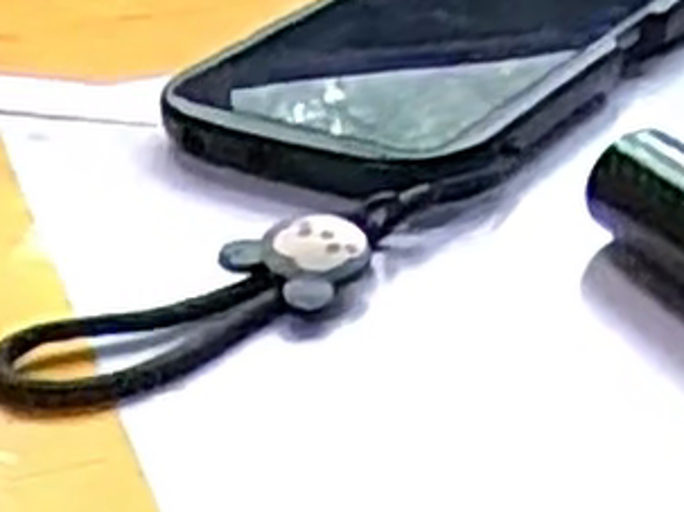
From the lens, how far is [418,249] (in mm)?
320

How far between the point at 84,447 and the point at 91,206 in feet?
0.345

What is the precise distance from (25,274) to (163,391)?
0.170 ft

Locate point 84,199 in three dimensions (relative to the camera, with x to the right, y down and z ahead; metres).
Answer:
(-0.058, -0.013, 0.352)

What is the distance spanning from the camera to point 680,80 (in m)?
0.404

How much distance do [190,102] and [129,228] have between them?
3.4 cm

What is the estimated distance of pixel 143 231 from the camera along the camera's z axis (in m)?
0.344

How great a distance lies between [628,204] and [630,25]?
0.334 feet

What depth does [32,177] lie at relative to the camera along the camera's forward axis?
360mm

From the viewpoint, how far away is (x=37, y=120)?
37.6cm

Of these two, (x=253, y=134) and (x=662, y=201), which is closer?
(x=662, y=201)

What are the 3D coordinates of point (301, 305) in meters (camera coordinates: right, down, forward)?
(-0.008, 0.009, 0.290)

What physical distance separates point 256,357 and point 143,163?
0.090 m

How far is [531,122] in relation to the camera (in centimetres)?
35.5

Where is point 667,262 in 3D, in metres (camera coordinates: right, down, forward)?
(0.060, 0.001, 0.295)

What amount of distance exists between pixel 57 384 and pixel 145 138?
11.2 centimetres

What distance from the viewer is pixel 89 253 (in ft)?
1.126

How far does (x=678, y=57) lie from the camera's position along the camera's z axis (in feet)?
1.348

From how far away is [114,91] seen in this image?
0.391m
